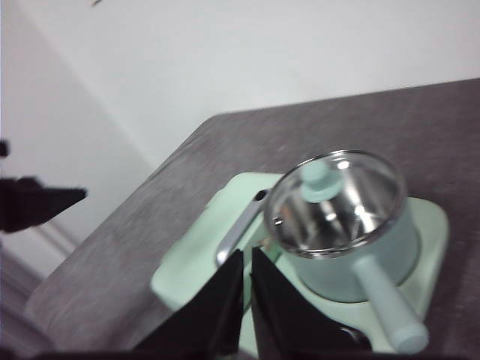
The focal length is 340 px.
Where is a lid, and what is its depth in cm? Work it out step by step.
Pixel: (332, 205)
Endpoints: (268, 231), (401, 175)
Size in pixels = sqrt((401 - 268)^2 + (231 - 175)^2) = 144 px
Actual size ≈ 15.2 cm
Distance from the camera = focal length * actual size / size in pixels = 340 * 15.2 / 144 = 35.9 cm
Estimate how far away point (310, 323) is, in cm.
7.5
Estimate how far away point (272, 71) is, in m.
0.905
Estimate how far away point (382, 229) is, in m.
0.319
